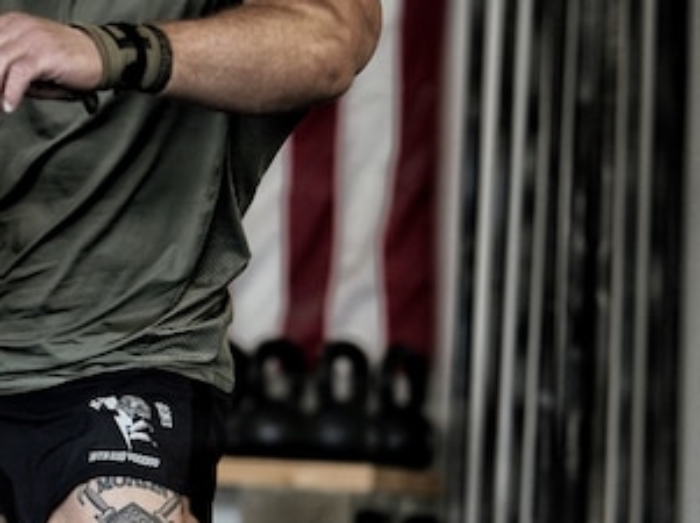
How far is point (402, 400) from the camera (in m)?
8.35
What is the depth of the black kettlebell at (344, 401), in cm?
830.3
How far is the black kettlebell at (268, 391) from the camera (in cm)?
835.1
